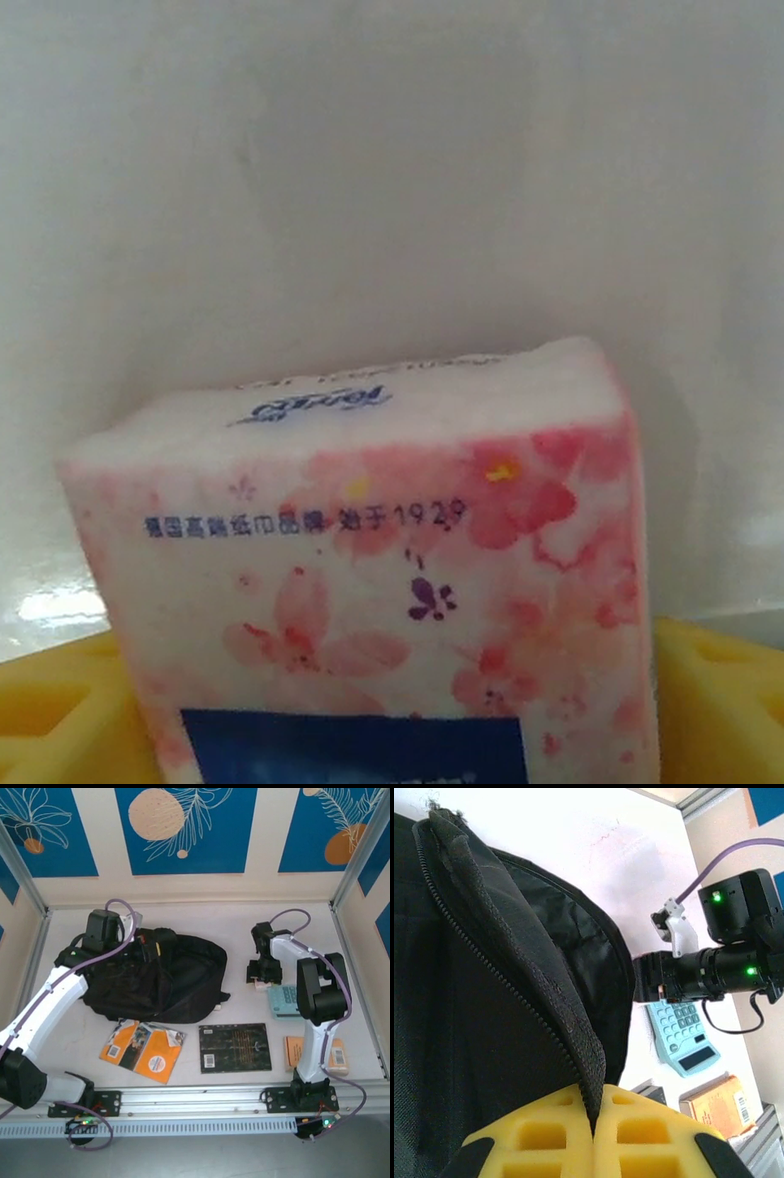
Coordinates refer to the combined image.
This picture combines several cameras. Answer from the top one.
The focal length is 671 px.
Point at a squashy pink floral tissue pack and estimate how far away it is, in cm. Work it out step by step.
Location: (378, 562)
Opposite edges: (107, 608), (644, 575)
Size in pixels = √((644 - 107)² + (608 - 575)²) = 538 px
Physical size ≈ 4.8 cm
Distance = focal length × physical size / size in pixels = 671 × 4.8 / 538 = 6.0 cm
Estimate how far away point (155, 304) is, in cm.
7.9
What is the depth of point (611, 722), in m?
0.060
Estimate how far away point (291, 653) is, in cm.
6.0
